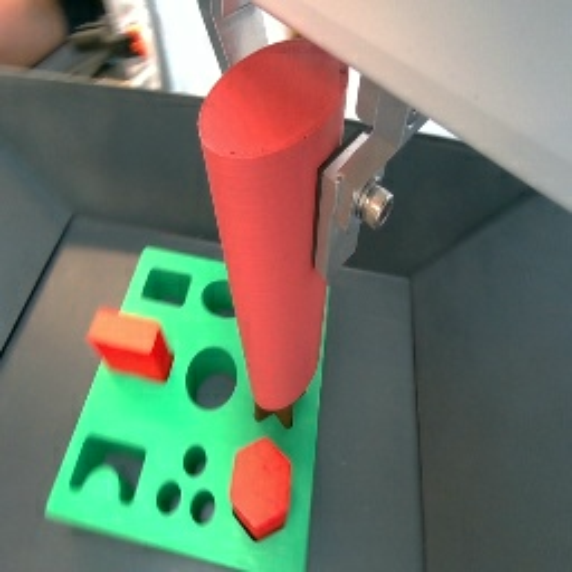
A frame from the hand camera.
### distance camera point <115, 380>
Give it in inches. Round it.
14

### From this vantage point, how far off is point <206, 479> in inches? Round it.
12

### Going by depth from the camera, is point <54, 41> the nearer one relative to point <56, 115>?
No

### Looking at this photo, is point <126, 492> or point <220, 282> farther from where the picture was taken?
point <220, 282>

### How far do you reckon point <126, 492> is from point <56, 115> in inches? Round it.
14

### Is the camera more than 6in away from point <521, 443>?
Yes

